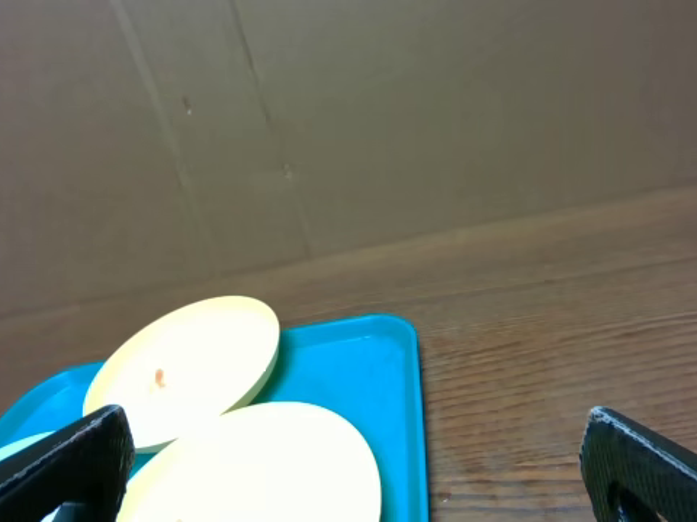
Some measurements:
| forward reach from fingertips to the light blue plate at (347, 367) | 26.3 centimetres. |
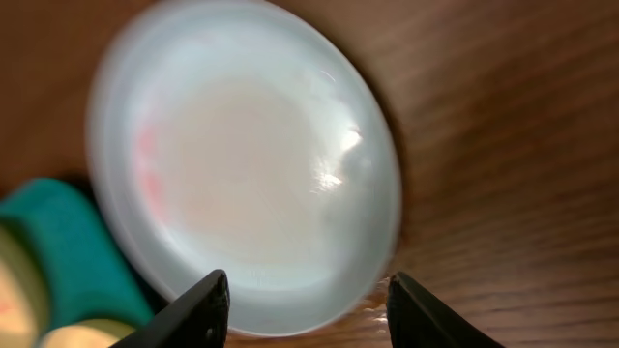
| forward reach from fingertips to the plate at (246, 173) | 8.9 centimetres. |
